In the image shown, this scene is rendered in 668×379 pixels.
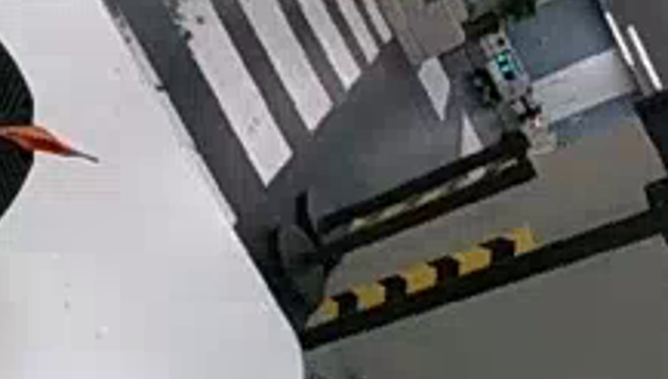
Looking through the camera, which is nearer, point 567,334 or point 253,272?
point 253,272

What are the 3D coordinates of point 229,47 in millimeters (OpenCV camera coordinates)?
(-439, -589, 2711)

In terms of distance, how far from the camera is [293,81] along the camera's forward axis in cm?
326.8

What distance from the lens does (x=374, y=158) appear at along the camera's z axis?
4016 millimetres

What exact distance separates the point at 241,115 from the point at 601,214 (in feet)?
4.224

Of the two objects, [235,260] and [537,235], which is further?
[537,235]

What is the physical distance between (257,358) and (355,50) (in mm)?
4170

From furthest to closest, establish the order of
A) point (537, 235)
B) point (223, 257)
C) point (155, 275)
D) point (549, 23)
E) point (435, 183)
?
point (549, 23) > point (435, 183) > point (537, 235) > point (223, 257) > point (155, 275)

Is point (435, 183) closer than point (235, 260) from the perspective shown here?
No

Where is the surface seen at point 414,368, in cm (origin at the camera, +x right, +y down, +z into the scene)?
(26.8, 62.5, 249.4)

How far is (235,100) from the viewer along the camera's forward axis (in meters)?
2.581

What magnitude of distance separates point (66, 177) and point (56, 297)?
8.5 cm

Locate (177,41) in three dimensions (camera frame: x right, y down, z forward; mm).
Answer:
(-565, -529, 2310)

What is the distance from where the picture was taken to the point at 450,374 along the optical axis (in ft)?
8.081

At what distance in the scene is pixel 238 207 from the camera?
2.272 metres

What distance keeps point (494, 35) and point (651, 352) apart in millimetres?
13321

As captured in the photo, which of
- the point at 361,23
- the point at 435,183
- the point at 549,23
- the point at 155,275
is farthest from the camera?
the point at 549,23

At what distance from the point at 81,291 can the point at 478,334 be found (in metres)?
2.130

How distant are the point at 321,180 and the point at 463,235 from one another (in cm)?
83.7

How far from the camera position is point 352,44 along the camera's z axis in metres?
4.608

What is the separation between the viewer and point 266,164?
2605mm

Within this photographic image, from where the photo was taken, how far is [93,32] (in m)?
0.517

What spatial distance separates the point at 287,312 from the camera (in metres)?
2.309
